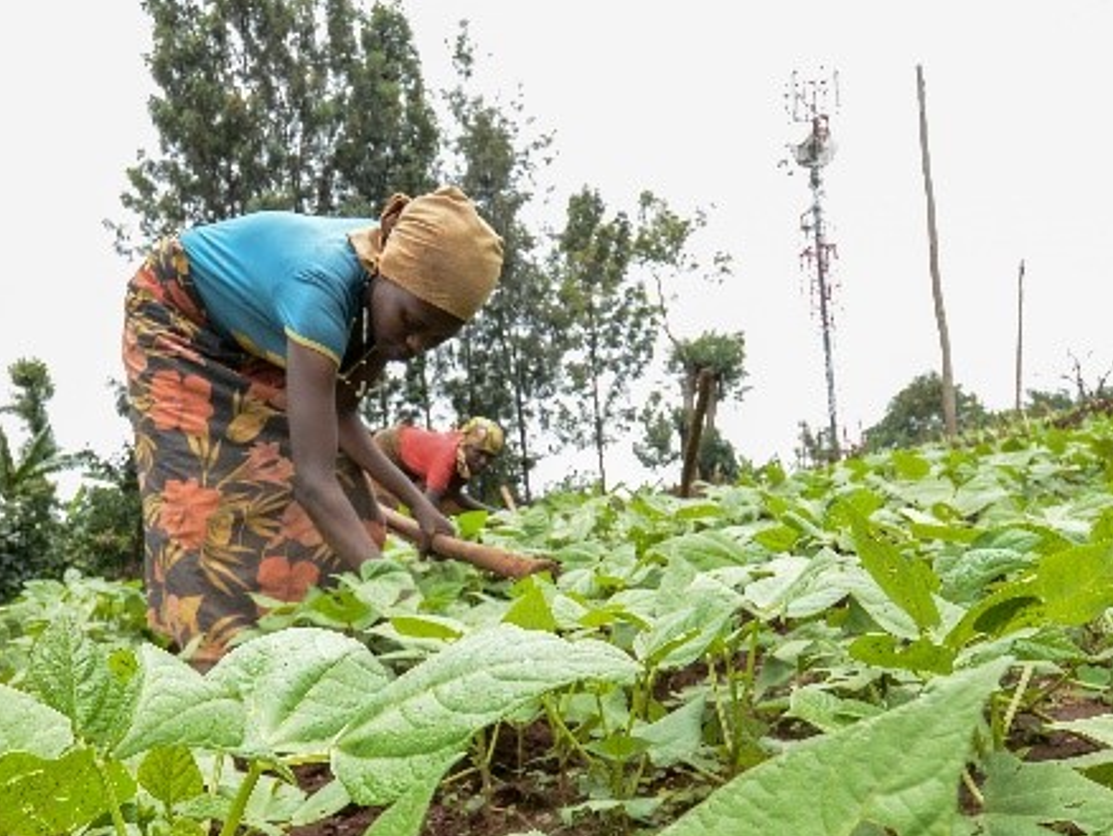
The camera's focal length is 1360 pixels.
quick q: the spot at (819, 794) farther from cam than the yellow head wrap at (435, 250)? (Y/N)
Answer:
N
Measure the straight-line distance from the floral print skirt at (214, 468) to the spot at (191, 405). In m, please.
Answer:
0.132 m
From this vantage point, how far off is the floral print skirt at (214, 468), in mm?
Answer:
Approximately 2671 mm.
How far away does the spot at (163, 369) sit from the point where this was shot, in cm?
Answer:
The depth is 267.8 cm.
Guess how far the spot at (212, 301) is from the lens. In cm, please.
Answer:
About 266.8 cm.
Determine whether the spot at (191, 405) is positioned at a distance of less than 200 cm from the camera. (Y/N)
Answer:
N
